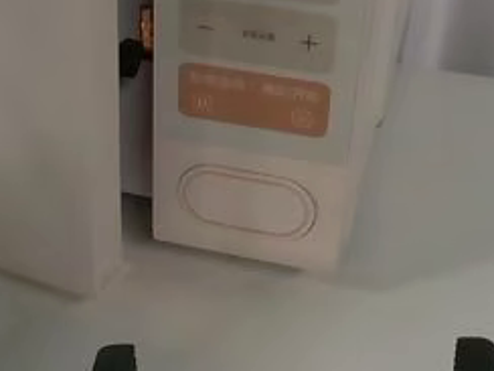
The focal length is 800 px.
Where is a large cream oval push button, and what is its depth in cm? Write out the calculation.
Location: (252, 201)
Edge pixels: (178, 187), (315, 214)
Span in the image = √((315 − 178)² + (214 − 187)²) = 140 px
Physical span ≈ 5.7 cm
Depth = focal length × physical span ÷ span in the image = 800 × 5.7 ÷ 140 = 32.6 cm
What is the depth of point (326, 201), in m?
0.32
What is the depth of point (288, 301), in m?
0.34
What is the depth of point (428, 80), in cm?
54.5
